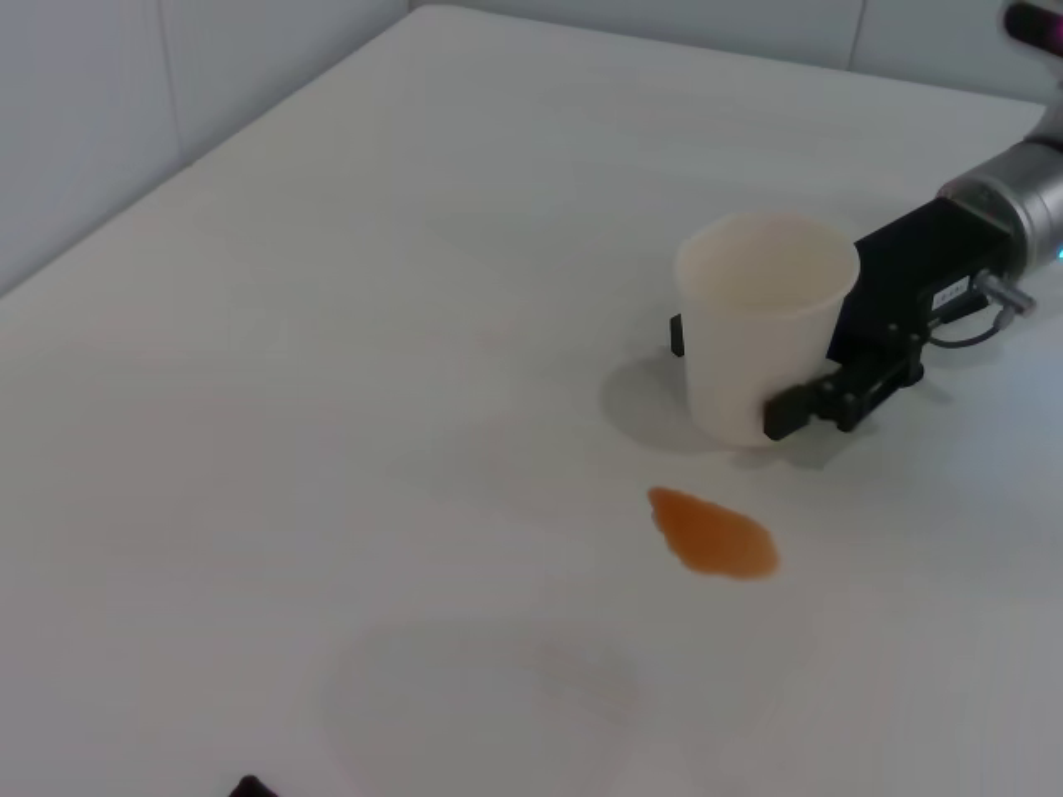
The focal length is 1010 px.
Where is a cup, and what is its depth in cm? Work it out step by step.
Position in the image: (763, 341)
Endpoints: (703, 431), (787, 212)
Span in pixels = √((787 − 703)² + (431 − 212)²) = 235 px
Actual span ≈ 9.7 cm
Distance = focal length × actual span / span in pixels = 1010 × 9.7 / 235 = 41.7 cm
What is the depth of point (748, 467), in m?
0.429
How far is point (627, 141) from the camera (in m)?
0.696
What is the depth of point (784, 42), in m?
0.845
